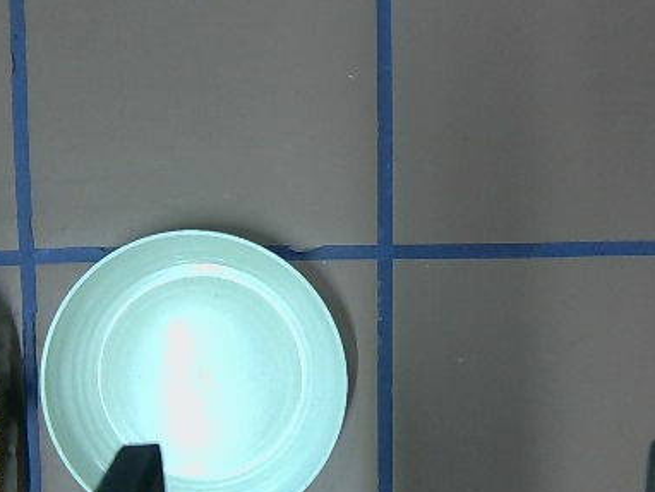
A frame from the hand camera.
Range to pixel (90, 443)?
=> Estimated at 53.0 cm.
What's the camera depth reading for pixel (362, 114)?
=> 52.9 cm or so.
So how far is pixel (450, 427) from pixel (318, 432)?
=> It comes to 9.0 cm.
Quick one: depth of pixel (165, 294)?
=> The depth is 53.2 cm.
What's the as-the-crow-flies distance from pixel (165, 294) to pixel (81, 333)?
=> About 6.0 cm, straight-line.
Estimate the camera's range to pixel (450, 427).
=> Roughly 53.9 cm.
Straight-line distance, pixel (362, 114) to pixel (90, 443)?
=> The distance is about 28.2 cm.
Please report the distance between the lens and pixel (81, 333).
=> That's 52.6 cm.
